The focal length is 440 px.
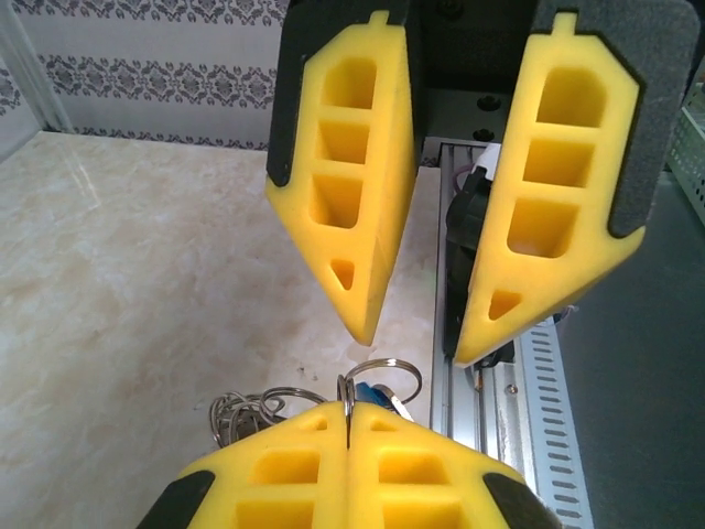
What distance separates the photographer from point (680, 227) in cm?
57.5

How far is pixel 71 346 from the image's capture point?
0.455 meters

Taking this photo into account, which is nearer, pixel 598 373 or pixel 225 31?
pixel 598 373

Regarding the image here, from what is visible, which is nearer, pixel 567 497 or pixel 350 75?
pixel 350 75

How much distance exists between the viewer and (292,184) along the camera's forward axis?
0.092 metres

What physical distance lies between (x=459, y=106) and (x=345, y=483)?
10.9cm

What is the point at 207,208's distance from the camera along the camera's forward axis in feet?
2.009

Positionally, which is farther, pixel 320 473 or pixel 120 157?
pixel 120 157

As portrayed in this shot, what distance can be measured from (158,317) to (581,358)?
0.453m

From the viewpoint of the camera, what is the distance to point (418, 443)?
73mm

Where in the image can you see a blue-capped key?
(386, 395)

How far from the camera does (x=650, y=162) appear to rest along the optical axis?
7.4 cm

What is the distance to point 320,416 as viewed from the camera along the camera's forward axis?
8.4cm

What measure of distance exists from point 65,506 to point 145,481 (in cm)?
6.3

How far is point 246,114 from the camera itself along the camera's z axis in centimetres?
75.3

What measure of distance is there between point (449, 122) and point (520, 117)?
59 millimetres

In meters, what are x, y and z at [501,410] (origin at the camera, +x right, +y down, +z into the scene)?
(0.146, 0.133, 0.402)

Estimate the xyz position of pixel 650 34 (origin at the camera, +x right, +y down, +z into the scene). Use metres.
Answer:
(0.052, -0.040, 0.074)
